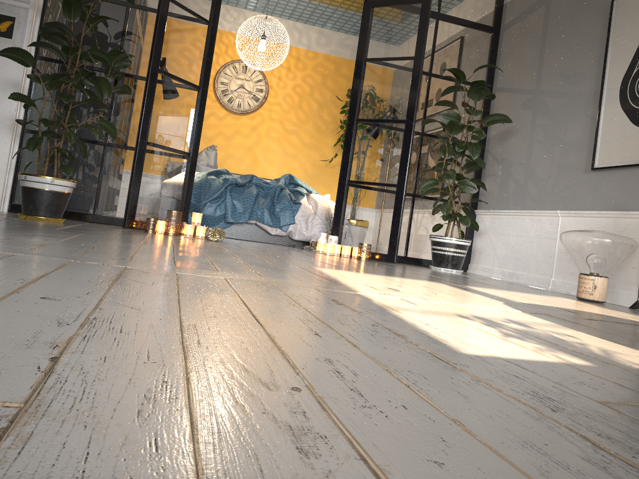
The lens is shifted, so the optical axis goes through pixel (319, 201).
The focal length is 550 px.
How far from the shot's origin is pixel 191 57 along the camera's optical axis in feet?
14.6

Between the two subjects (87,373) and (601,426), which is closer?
(87,373)

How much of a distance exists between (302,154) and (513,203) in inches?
137

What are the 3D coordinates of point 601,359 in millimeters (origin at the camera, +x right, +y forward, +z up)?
(651, 1273, -364)

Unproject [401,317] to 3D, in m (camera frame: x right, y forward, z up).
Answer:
(0.22, 1.51, -0.32)

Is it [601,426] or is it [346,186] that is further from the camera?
[346,186]

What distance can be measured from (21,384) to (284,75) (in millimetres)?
7199

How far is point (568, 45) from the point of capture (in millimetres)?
4354

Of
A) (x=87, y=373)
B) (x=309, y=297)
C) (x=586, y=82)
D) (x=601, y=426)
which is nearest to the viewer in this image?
(x=87, y=373)

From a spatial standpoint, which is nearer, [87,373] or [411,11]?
[87,373]

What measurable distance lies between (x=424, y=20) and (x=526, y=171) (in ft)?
5.05

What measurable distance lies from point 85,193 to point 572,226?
371cm

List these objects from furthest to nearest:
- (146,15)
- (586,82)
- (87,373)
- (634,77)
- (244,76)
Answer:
(244,76)
(146,15)
(586,82)
(634,77)
(87,373)

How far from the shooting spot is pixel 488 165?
521cm

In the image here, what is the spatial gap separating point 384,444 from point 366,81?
4.58 meters

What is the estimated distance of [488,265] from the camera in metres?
4.96

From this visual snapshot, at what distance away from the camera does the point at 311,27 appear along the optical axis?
25.0ft

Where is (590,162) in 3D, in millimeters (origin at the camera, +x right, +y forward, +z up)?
(1930, 3939, 281)

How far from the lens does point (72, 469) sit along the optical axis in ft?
1.38

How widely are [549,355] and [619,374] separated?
144 mm

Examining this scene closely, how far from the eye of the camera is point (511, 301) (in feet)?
8.36

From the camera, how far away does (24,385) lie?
579mm

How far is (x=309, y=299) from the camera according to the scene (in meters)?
1.62
